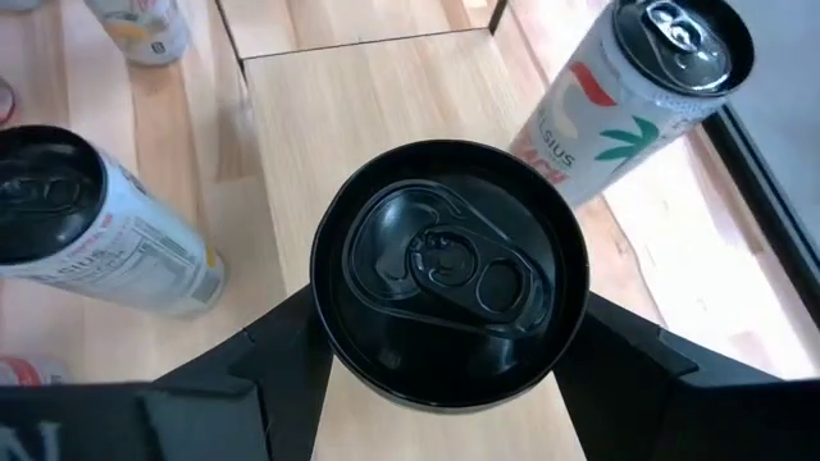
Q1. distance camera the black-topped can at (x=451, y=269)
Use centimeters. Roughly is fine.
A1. 8cm.

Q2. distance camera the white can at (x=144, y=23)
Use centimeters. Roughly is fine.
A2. 30cm.

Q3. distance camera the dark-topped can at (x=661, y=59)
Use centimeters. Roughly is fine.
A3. 14cm.

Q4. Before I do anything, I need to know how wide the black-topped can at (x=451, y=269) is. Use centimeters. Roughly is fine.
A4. 5cm.

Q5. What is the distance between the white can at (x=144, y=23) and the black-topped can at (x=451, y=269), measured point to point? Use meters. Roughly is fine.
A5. 0.34m.

